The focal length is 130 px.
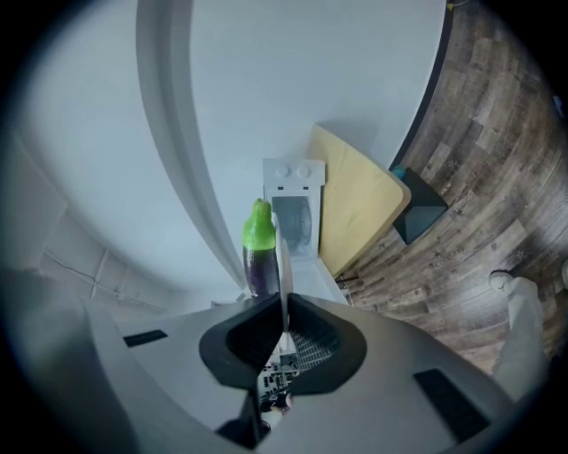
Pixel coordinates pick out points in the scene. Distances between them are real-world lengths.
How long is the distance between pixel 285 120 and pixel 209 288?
2.566 metres

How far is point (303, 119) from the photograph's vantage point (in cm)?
55.7

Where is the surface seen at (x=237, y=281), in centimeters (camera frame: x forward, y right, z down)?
(189.3, -74.5, 84.2)

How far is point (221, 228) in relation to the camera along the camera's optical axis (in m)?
1.104

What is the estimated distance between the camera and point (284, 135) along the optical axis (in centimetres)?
61.2

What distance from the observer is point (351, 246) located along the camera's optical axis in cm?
39.2

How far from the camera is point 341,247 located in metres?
0.456

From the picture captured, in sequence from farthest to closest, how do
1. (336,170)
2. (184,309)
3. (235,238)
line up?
1. (184,309)
2. (235,238)
3. (336,170)

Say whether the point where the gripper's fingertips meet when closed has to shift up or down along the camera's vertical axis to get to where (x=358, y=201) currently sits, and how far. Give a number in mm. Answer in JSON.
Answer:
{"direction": "up", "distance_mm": 123}

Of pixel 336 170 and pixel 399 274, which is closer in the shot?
pixel 336 170

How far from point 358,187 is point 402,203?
0.139m

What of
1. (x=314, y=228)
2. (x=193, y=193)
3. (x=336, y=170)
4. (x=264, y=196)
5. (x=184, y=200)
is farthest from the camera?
(x=193, y=193)

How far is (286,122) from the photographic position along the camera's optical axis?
564 millimetres

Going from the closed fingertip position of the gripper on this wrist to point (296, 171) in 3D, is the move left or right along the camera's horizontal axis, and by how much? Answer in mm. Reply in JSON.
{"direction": "right", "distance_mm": 46}

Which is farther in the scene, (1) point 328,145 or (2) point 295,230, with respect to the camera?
(2) point 295,230

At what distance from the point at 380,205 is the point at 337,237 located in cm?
22.6

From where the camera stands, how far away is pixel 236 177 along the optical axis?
0.766 m

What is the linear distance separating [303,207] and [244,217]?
545 mm

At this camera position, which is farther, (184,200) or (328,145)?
(184,200)

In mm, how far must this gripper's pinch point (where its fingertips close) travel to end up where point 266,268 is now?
20

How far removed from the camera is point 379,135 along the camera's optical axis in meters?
0.624

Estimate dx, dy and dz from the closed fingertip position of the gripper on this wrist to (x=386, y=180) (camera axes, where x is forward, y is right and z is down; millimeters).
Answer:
(136, 223, -153)

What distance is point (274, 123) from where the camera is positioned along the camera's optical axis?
562mm

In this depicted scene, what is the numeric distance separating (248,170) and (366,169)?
0.647m

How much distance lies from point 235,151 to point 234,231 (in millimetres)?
719

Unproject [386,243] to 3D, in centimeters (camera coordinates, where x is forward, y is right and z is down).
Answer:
(98.0, 84.9, 14.4)

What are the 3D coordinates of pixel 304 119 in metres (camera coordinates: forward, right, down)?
(0.556, 0.091, -0.531)
